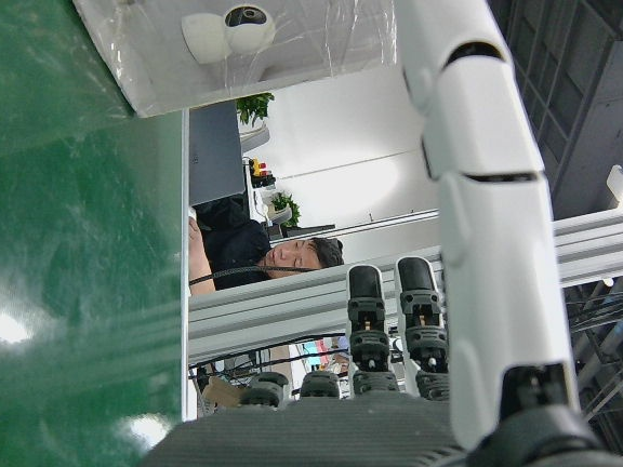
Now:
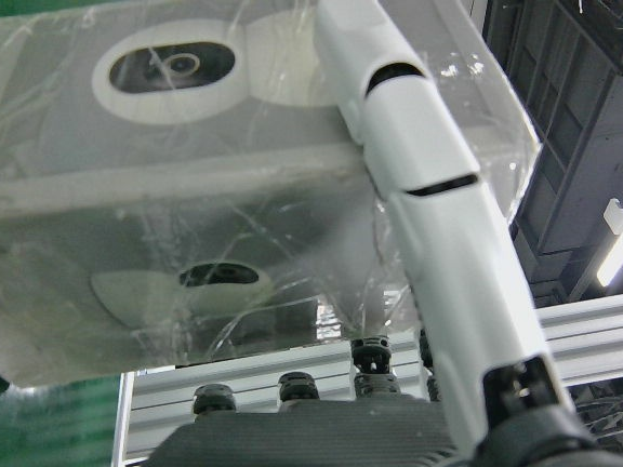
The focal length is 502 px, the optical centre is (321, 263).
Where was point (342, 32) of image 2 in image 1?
out of view
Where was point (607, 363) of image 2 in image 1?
[577, 269]
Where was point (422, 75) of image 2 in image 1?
moved
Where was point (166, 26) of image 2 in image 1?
out of view
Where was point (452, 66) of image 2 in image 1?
out of view
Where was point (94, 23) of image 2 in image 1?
out of view
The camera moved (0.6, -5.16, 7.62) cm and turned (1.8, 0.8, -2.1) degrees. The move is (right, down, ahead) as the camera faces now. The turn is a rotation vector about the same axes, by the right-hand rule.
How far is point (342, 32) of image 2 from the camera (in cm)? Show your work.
Same point in image 1: out of view, so can't triangulate
Depth by eye ≈ 9.3 cm
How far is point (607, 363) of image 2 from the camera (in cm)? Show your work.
Same point in image 1: (577, 269)
Lens distortion: small
Corrected for the turn = (577, 269) rotated by (-1.8, -0.8, 2.1) degrees = (568, 294)
Shift in y = 294 − 363 = -69 px
Pixels from centre = 294 − 263 = 31 px
Depth = (focal length × move down − pixels from centre × move ahead) ÷ shift = (502 × (-5.16) − 31 × 7.62) ÷ (-69) = (-2590.32 − 236.22) ÷ (-69) = -2826.54 ÷ (-69) = 41.0 cm
